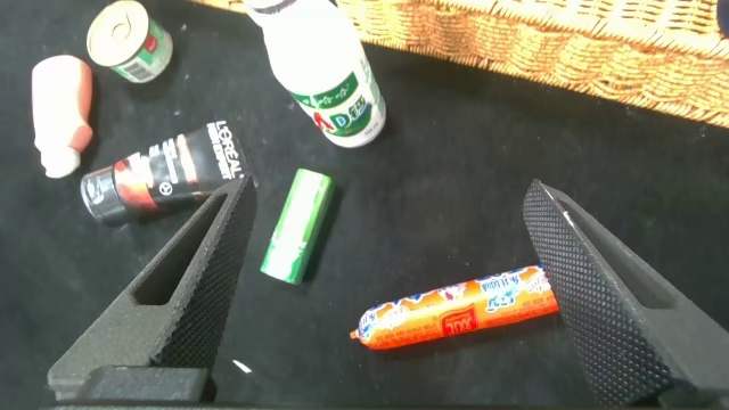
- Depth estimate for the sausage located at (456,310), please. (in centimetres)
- 22.5 centimetres
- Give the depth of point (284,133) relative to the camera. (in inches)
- 12.2 inches
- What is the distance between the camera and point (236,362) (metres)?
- 0.285 metres
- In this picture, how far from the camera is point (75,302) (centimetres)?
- 33.4 centimetres
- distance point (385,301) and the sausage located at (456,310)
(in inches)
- 2.2 inches
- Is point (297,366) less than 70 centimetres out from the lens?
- Yes
